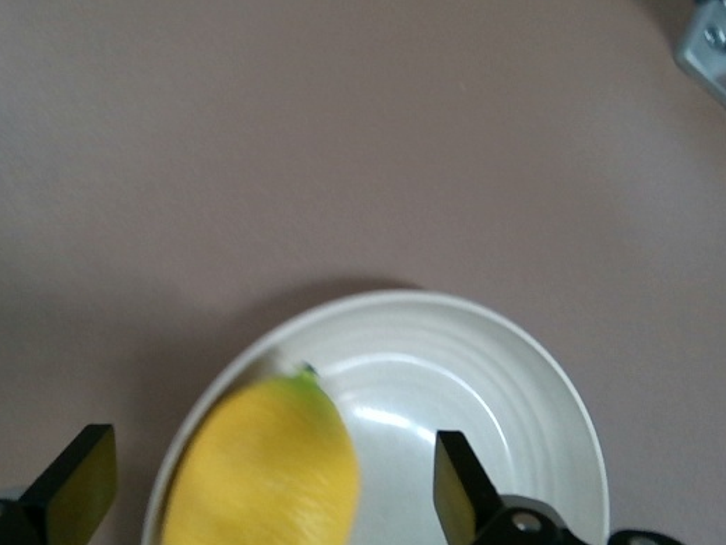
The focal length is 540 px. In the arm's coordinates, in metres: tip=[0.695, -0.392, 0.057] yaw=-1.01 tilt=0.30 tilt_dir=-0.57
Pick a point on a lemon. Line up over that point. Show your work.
Lemon: pixel (265, 482)
Where the gripper would land: (276, 455)
Error right in the picture ≈ -0.004 m
Error up in the picture ≈ -0.006 m
Picture right, in the arm's axes = (cos(yaw), sin(yaw)) = (cos(-1.01), sin(-1.01)) = (0.532, -0.847)
Picture up, in the arm's axes = (-sin(yaw), cos(yaw)) = (0.847, 0.532)
Move = error right * picture right + error up * picture up = -0.004 * (0.532, -0.847) + (-0.006) * (0.847, 0.532) = (-0.007, 0.000) m
Target = tip + move = (0.695, -0.392) + (-0.007, 0.000) = (0.688, -0.392) m
Length of the move = sqrt((-0.007)^2 + 0.000^2) = 0.007 m
Lined up already (within 0.02 m)? 0.007 < 0.02, so yes
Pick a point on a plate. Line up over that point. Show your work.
Plate: pixel (501, 386)
Where the gripper would land: (276, 455)
Error right in the picture ≈ 0.113 m
Error up in the picture ≈ 0.003 m
Picture right, in the arm's axes = (cos(yaw), sin(yaw)) = (cos(-1.01), sin(-1.01)) = (0.532, -0.847)
Picture up, in the arm's axes = (-sin(yaw), cos(yaw)) = (0.847, 0.532)
Move = error right * picture right + error up * picture up = 0.113 * (0.532, -0.847) + 0.003 * (0.847, 0.532) = (0.063, -0.094) m
Target = tip + move = (0.695, -0.392) + (0.063, -0.094) = (0.758, -0.486) m
Length of the move = sqrt(0.063^2 + (-0.094)^2) = 0.113 m
Lined up already (within 0.02 m)? 0.113 >= 0.02, so no
